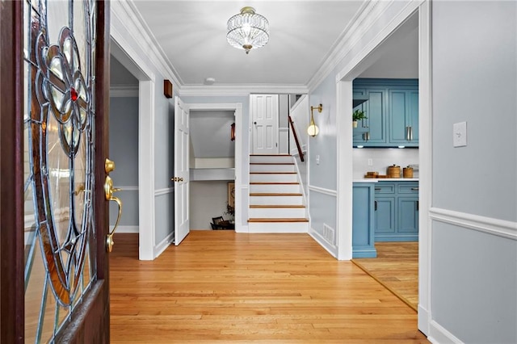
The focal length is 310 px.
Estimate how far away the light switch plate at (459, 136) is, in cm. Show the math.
Opposite edges: (459, 122), (460, 147)
True size ≈ 12.5 cm
Apparent size = √((460 - 459)² + (147 - 122)²) = 25 px
Depth = focal length × true size / apparent size = 310 × 12.5 / 25 = 155.0 cm
